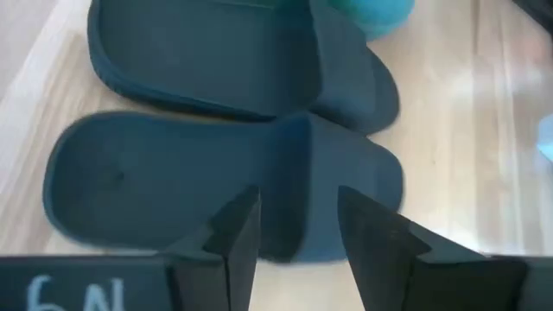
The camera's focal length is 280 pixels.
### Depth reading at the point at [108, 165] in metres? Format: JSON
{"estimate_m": 0.152}

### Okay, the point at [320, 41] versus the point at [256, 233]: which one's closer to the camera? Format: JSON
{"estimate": "point at [256, 233]"}

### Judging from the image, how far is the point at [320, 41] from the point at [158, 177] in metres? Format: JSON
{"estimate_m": 0.132}

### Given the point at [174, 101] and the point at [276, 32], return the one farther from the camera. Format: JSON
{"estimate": "point at [276, 32]"}

